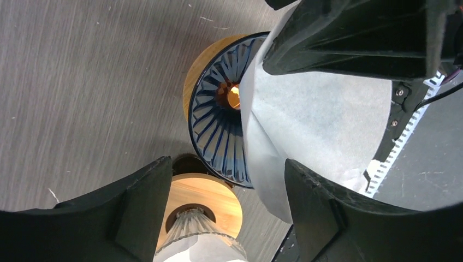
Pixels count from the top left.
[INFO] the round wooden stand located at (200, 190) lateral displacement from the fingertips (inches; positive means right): -1.2
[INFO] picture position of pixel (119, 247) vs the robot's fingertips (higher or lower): lower
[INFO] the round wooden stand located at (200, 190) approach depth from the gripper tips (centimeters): 3.4
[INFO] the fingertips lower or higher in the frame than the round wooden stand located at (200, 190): higher
